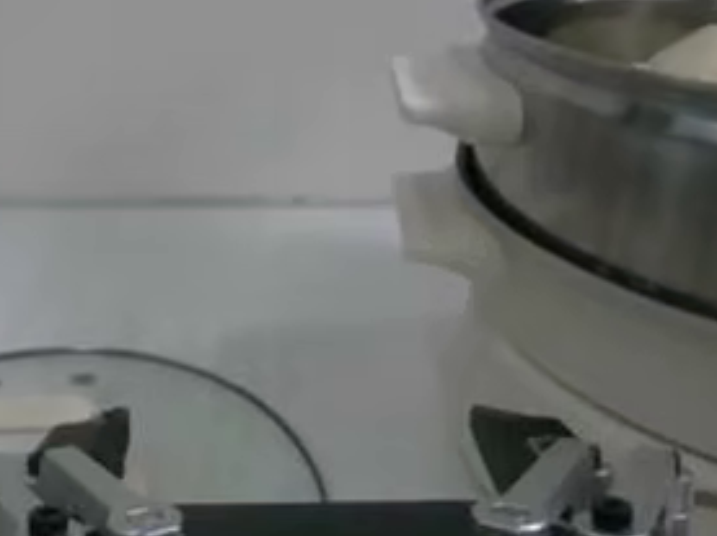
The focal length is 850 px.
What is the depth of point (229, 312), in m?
0.552
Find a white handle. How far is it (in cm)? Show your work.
Pixel: (454, 97)
Endpoints: (397, 95), (518, 95)
Size in the image = 518 - 397 = 121 px
Real size ≈ 4.7 cm
Depth = focal length · real size / size in the image = 850 · 4.7 / 121 = 33.0 cm
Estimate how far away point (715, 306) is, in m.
0.266
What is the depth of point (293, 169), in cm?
69.2
